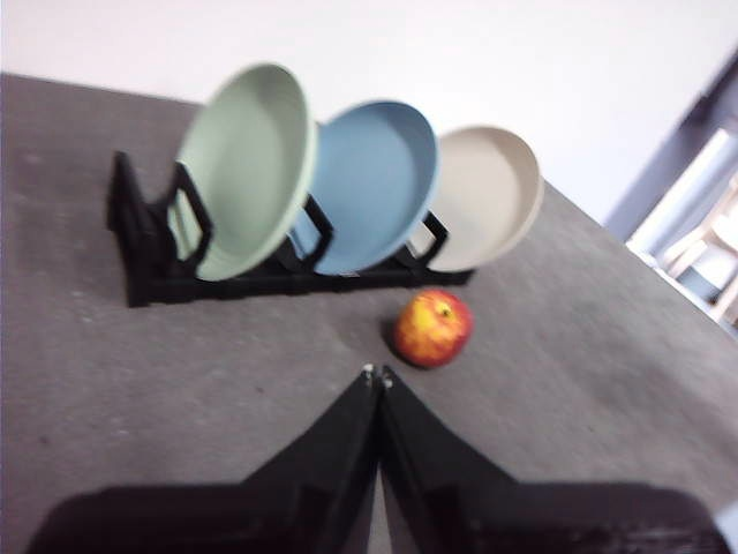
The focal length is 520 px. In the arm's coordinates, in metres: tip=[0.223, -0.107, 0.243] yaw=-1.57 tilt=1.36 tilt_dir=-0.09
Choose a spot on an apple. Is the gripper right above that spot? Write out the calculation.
Apple: pixel (432, 329)
Where the gripper would land: below the image
Gap right in the image ≈ 0.123 m
Gap up in the image ≈ 0.272 m
Image right, in the arm's axes = (cos(yaw), sin(yaw)) = (cos(-1.57), sin(-1.57)) = (0.001, -1.000)
Image up, in the arm's axes = (-sin(yaw), cos(yaw)) = (1.000, 0.001)
Move = gap right × image right + gap up × image up = 0.123 × (0.001, -1.000) + 0.272 × (1.000, 0.001) = (0.272, -0.123) m
New position = tip + move = (0.223, -0.107) + (0.272, -0.123) = (0.495, -0.230) m
Length of the move = √(0.272² + (-0.123)²) = 0.299 m
Lined up (within 0.02 m)? 0.299 ≥ 0.02, so no
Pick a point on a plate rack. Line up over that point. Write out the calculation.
Plate rack: pixel (144, 247)
Where the gripper would land: below the image
Gap right in the image ≈ -0.127 m
Gap up in the image ≈ 0.257 m
Image right, in the arm's axes = (cos(yaw), sin(yaw)) = (cos(-1.57), sin(-1.57)) = (0.001, -1.000)
Image up, in the arm's axes = (-sin(yaw), cos(yaw)) = (1.000, 0.001)
Move = gap right × image right + gap up × image up = -0.127 × (0.001, -1.000) + 0.257 × (1.000, 0.001) = (0.257, 0.127) m
New position = tip + move = (0.223, -0.107) + (0.257, 0.127) = (0.480, 0.020) m
Length of the move = √(0.257² + 0.127²) = 0.287 m
Lined up before moving (within 0.02 m)? 0.287 ≥ 0.02, so no
